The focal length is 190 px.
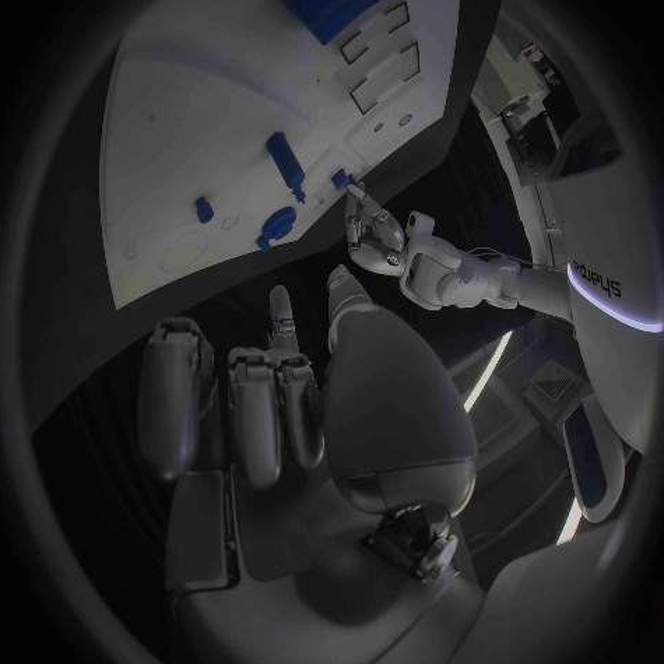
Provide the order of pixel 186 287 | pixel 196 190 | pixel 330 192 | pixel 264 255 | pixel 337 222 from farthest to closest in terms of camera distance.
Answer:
pixel 337 222 → pixel 264 255 → pixel 330 192 → pixel 186 287 → pixel 196 190

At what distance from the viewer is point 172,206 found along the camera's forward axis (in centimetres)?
9.5

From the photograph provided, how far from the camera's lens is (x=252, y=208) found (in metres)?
0.202

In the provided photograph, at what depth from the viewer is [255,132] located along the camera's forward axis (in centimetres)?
9.6

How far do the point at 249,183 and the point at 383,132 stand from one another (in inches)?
7.40

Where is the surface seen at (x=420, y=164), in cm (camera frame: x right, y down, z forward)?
(25.8, -39.0, 42.9)

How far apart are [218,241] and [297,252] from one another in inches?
14.73

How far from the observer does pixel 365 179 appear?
0.349 meters

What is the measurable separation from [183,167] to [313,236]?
0.476 m

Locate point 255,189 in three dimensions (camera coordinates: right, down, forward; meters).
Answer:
(-0.079, -0.118, 0.163)

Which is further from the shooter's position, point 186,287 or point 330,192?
point 330,192

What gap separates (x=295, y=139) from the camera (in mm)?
127

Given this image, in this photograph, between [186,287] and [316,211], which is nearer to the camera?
[186,287]

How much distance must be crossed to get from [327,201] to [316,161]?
15.3 centimetres

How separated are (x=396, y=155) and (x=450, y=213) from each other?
3.601ft

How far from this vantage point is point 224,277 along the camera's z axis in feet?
1.098

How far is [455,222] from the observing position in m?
1.070

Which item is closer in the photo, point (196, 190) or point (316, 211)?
point (196, 190)

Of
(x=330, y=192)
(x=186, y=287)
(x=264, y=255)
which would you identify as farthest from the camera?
(x=264, y=255)

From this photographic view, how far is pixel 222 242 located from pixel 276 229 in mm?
84

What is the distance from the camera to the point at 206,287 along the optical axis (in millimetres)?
306

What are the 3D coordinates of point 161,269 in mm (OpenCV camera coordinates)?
(-195, -58, 156)

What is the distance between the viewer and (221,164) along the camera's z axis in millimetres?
100
